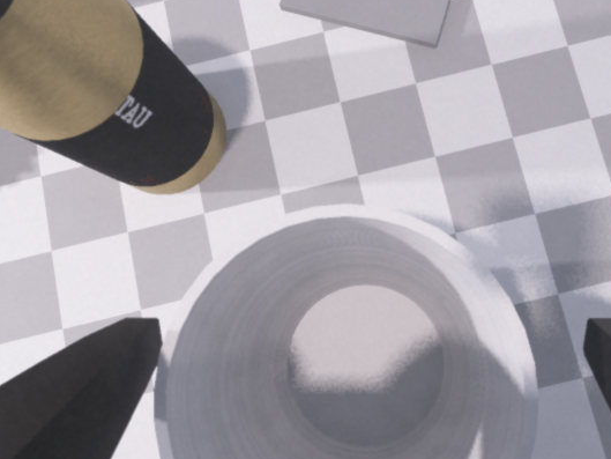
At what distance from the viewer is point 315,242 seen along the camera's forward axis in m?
0.151

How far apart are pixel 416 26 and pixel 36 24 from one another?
0.450 feet

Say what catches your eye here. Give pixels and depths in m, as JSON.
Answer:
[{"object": "cup", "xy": [345, 369], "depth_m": 0.199}, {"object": "bottle", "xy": [58, 60], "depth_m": 0.135}]

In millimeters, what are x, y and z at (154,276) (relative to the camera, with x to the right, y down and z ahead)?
(-57, 18, 222)

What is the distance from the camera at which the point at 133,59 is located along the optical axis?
0.498 feet

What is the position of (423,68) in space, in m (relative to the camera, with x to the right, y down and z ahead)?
(0.047, -0.064, 0.215)

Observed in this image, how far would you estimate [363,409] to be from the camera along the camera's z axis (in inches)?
7.72

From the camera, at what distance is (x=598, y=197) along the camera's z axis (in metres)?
0.195

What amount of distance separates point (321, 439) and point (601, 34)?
0.187 m

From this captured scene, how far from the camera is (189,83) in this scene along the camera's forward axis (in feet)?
0.624

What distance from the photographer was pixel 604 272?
0.191 meters

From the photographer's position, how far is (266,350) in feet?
0.610

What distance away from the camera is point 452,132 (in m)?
0.209
